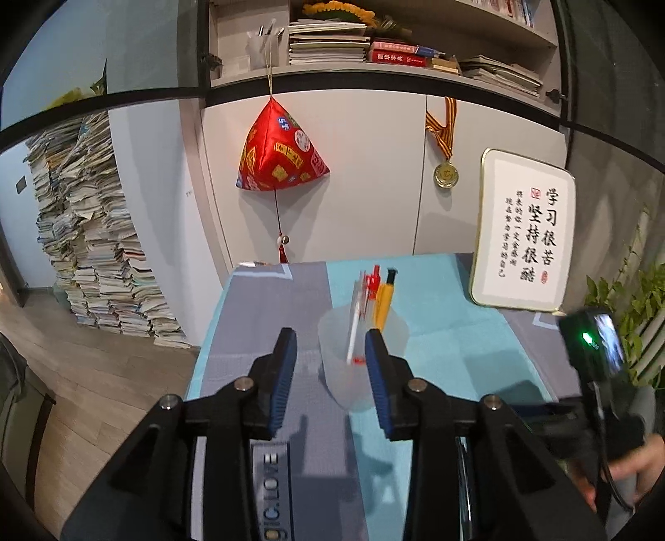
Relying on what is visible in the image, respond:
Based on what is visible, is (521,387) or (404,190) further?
(404,190)

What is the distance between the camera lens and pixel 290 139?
0.422 meters

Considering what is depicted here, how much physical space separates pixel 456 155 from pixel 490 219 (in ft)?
1.021

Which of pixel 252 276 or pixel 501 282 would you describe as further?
pixel 252 276

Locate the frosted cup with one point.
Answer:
(361, 354)

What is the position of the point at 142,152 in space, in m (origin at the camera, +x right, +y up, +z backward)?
(-0.451, 0.281, -0.422)

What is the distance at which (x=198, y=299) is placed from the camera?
69.3cm

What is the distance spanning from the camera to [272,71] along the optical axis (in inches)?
16.74

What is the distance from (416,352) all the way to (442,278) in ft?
0.543

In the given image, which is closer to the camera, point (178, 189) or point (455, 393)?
point (455, 393)

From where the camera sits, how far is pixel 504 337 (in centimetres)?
29.3

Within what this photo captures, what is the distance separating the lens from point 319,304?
1.209 ft

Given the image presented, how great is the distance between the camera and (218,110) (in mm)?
449

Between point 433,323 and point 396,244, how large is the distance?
1.264ft

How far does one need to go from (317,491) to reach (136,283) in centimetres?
95.8

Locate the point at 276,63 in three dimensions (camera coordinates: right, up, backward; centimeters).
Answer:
(-13.8, 49.7, -44.6)

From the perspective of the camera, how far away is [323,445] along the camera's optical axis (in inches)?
8.04

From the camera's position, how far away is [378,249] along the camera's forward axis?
69.0 centimetres
